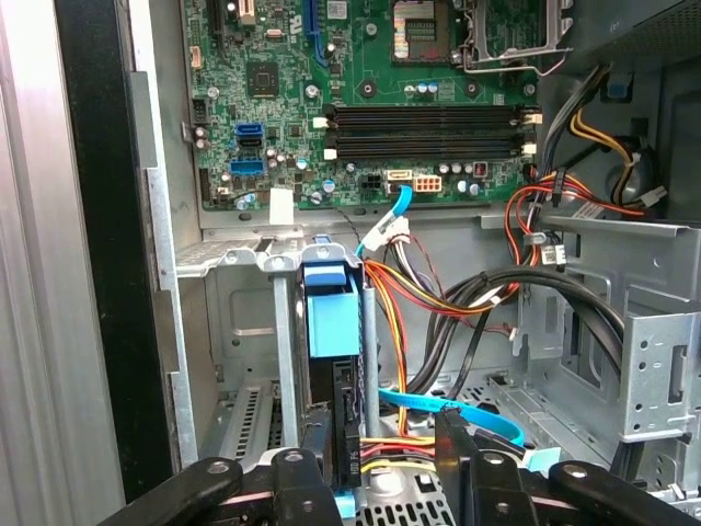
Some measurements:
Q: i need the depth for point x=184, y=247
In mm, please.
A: 267 mm
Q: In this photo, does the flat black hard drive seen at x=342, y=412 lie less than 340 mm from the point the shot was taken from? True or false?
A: True
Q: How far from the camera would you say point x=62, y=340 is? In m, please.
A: 0.331 m
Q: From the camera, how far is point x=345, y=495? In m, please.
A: 0.197 m
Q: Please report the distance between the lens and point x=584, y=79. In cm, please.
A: 33.0 cm
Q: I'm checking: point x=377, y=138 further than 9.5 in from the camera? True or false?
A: True
